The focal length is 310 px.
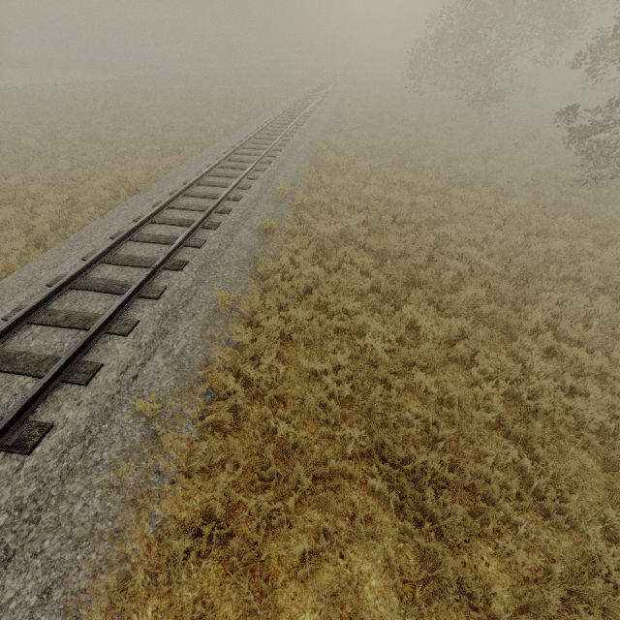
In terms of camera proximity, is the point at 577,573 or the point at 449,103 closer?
the point at 577,573

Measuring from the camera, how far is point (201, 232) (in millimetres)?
8766

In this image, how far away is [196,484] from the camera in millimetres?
4367

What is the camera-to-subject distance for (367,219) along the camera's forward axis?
10.9 metres

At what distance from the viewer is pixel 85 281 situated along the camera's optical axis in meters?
6.77

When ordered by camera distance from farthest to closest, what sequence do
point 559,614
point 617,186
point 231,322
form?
point 617,186 > point 231,322 > point 559,614

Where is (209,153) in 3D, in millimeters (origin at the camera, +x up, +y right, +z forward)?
(7708, -4940, 15273)

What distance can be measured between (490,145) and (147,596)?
2480 centimetres

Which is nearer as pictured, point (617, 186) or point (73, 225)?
point (73, 225)

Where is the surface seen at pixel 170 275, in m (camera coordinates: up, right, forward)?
(0.79, -3.20, 7.13)

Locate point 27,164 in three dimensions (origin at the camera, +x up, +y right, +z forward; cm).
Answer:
(628, -1216, 1335)

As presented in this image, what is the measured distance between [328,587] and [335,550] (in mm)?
366

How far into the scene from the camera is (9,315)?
5.89 meters

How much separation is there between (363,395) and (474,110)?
34.2m

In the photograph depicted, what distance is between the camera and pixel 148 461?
13.7 ft

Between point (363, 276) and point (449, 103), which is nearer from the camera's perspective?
point (363, 276)

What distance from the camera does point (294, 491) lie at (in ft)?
14.6

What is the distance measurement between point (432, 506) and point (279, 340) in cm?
363

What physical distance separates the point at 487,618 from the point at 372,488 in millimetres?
1713

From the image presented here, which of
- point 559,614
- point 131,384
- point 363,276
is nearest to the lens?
point 559,614

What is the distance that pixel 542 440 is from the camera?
4.73m

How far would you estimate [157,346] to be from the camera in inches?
223
